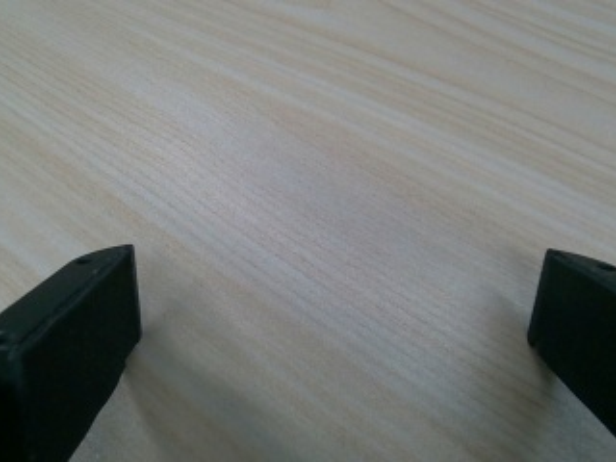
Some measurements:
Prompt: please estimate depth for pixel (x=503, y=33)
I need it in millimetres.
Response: 149

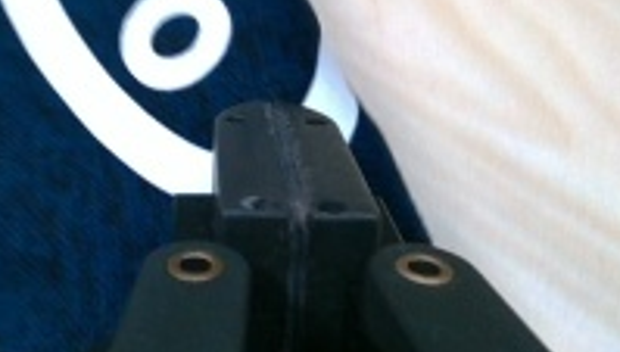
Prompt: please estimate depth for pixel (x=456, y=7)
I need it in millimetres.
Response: 193

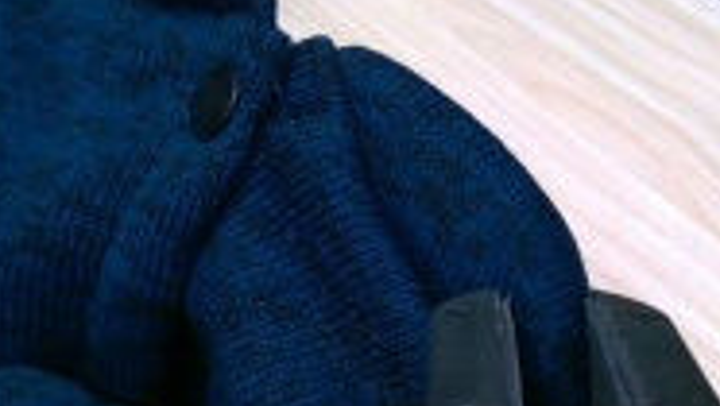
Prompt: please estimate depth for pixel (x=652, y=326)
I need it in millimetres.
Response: 87

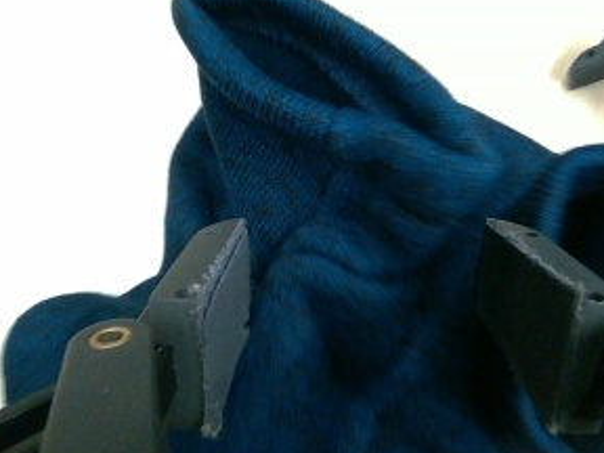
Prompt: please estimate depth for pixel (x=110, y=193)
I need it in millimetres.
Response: 176

